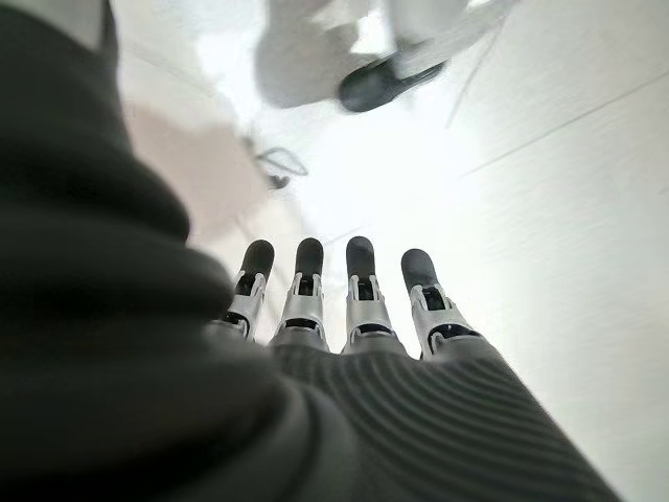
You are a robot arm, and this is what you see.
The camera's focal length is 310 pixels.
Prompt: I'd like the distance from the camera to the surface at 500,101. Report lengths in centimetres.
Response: It's about 50.3 cm away.

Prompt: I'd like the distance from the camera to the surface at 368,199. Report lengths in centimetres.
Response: It's about 54.8 cm away.

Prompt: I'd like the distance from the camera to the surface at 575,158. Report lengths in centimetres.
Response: It's about 52.1 cm away.

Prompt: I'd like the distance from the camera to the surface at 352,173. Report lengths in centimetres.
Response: It's about 53.7 cm away.

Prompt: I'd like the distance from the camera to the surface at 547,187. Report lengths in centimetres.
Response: It's about 53.5 cm away.

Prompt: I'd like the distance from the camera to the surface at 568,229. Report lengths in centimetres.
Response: It's about 55.2 cm away.

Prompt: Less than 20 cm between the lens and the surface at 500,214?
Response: nope

